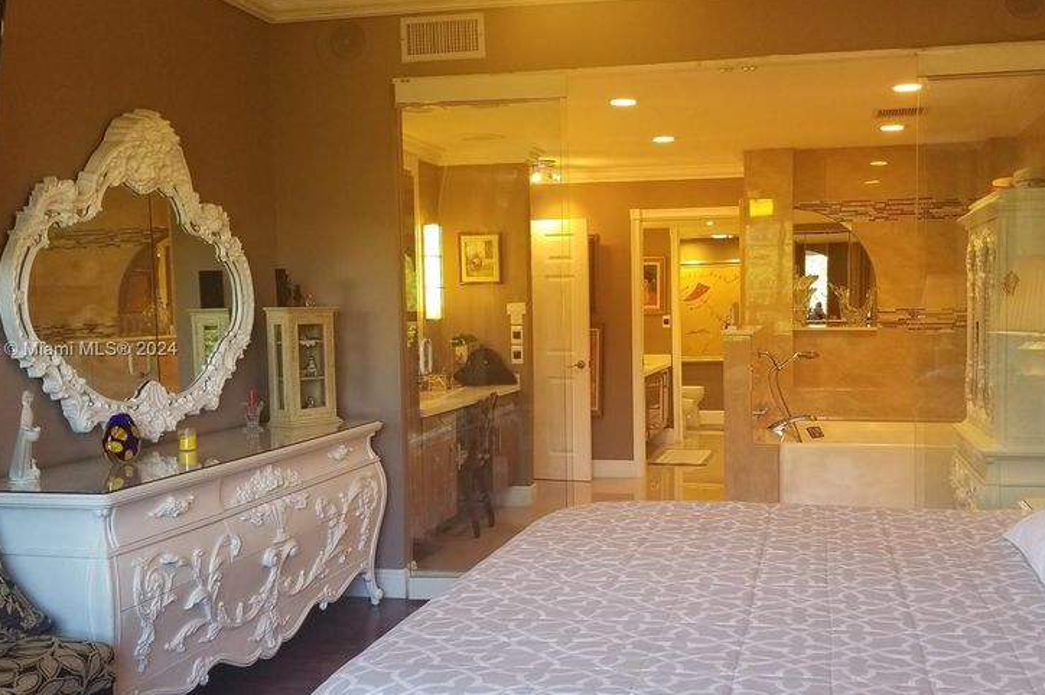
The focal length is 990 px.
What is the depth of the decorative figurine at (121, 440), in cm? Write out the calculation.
Endpoints: (121, 412), (121, 461)
Actual size ~ 15.4 cm
Apparent size = 461 - 412 = 49 px
Distance = focal length * actual size / apparent size = 990 * 15.4 / 49 = 311.1 cm
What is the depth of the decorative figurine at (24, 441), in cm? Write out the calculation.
Endpoints: (26, 390), (23, 488)
Actual size ~ 28.4 cm
Apparent size = sqrt((26 - 23)**2 + (488 - 390)**2) = 98 px
Distance = focal length * actual size / apparent size = 990 * 28.4 / 98 = 286.9 cm
